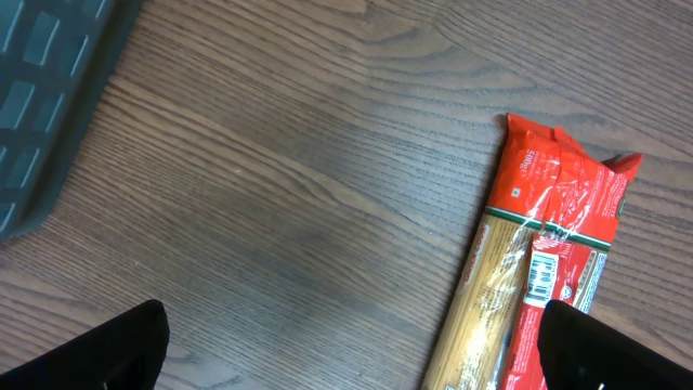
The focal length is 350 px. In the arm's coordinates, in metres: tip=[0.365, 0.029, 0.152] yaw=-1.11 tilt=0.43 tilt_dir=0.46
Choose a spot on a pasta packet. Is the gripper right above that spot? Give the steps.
Pasta packet: at (559, 191)
Spot straight below the gripper: (347, 238)
Offset right in the image ≈ 0.131 m
Offset up in the image ≈ 0.035 m
Image right, in the arm's axes = (cos(yaw), sin(yaw)) = (cos(-1.11), sin(-1.11)) = (0.445, -0.896)
Image up, in the arm's axes = (-sin(yaw), cos(yaw)) = (0.896, 0.445)
Move = offset right * image right + offset up * image up = 0.131 * (0.445, -0.896) + 0.035 * (0.896, 0.445) = (0.090, -0.102) m
New position = tip + move = (0.365, 0.029) + (0.090, -0.102) = (0.455, -0.073) m
Length of the move = sqrt(0.090^2 + (-0.102)^2) = 0.136 m
Lined up (within 0.02 m)? 0.136 >= 0.02, so no
